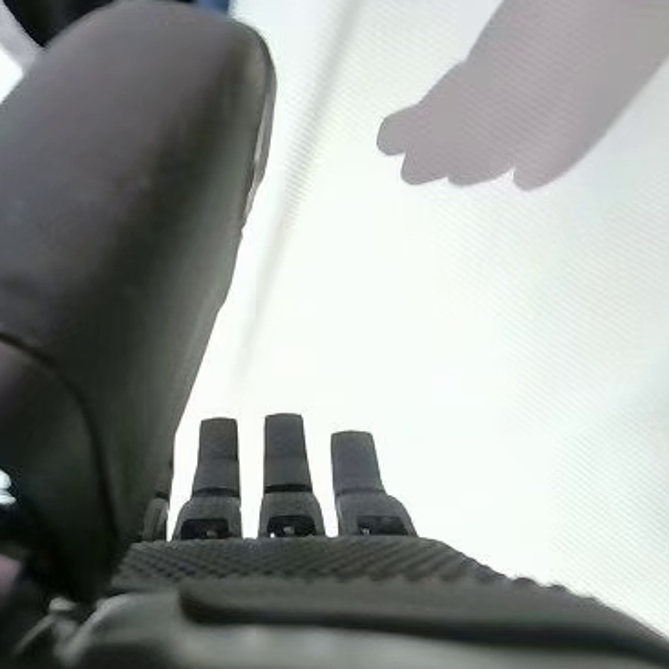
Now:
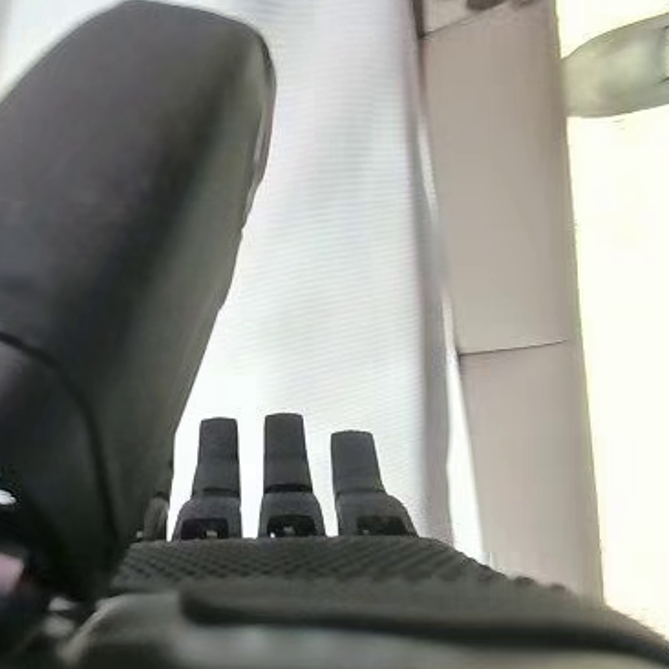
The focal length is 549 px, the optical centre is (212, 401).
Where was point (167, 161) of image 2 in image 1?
on the gripper
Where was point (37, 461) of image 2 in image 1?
on the gripper
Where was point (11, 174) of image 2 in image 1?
on the gripper
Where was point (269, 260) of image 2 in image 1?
[615, 317]
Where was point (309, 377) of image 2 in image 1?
[667, 466]
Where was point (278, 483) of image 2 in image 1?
on the gripper
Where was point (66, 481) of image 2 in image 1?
on the gripper
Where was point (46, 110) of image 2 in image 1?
on the gripper
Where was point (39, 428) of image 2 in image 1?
on the gripper
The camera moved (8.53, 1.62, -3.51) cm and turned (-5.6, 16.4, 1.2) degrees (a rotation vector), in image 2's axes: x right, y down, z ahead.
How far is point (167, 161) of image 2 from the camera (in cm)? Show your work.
Match in image 1: it moves with the camera, so can't triangulate
Depth ≈ 7.0 cm
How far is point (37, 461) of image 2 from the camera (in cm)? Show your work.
Match in image 1: it moves with the camera, so can't triangulate
Depth ≈ 5.3 cm
